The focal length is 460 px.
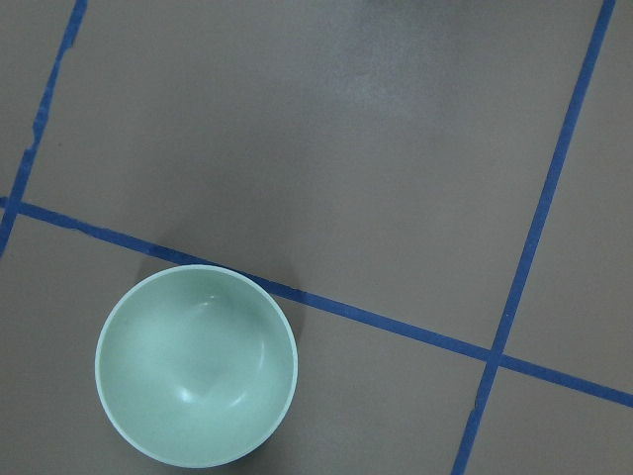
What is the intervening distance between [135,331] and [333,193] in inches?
7.10

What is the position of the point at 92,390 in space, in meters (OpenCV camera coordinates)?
(-0.178, 0.122, 0.360)

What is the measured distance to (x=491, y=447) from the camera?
36.5 cm

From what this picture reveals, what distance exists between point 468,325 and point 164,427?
243 millimetres

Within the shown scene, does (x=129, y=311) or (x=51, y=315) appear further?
(x=51, y=315)

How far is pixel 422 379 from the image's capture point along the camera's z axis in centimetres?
36.5

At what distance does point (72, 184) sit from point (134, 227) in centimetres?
5.9

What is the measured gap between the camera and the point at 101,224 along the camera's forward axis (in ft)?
1.19

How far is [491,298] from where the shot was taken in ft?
1.20

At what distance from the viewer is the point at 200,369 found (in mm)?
352

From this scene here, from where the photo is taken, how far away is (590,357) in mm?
368

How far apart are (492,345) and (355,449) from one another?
13.7cm

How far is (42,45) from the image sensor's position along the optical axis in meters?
0.36

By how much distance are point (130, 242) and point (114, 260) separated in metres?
0.02

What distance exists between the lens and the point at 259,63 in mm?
365

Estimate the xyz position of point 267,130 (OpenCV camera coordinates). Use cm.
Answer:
(-4.0, -8.4, 36.5)

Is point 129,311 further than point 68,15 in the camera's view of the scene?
No

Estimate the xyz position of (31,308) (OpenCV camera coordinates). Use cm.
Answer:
(-22.6, 5.7, 35.9)

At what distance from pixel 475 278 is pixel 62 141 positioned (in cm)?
34.6

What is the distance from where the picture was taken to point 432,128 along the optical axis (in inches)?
14.46

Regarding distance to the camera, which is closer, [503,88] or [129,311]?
[129,311]
